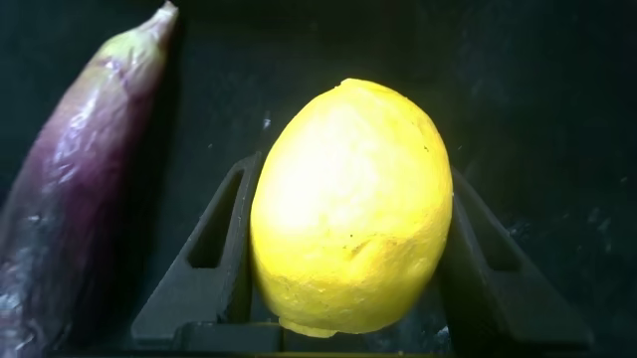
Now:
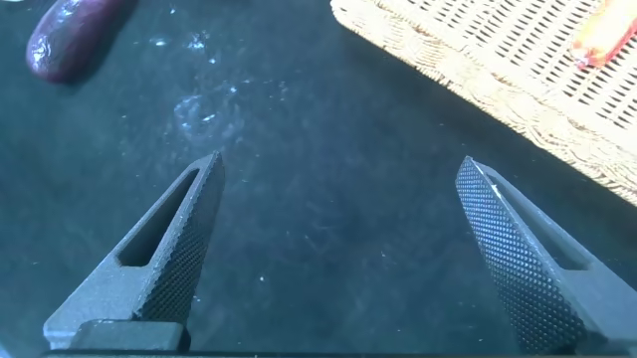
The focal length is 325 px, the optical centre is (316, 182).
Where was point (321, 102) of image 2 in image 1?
out of view
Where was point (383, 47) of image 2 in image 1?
out of view
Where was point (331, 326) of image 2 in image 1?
out of view
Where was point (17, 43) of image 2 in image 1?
out of view
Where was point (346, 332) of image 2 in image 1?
out of view
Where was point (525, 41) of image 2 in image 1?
out of view
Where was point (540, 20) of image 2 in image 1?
out of view
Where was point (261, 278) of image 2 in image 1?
out of view
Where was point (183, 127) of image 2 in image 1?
out of view
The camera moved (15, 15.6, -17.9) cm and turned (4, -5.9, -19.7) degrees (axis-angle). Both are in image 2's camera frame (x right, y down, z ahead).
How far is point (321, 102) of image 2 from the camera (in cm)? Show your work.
Same point in image 1: out of view, so can't triangulate
Estimated depth ≈ 28.9 cm
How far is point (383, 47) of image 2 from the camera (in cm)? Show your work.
Same point in image 1: out of view, so can't triangulate
Estimated depth ≈ 27.8 cm
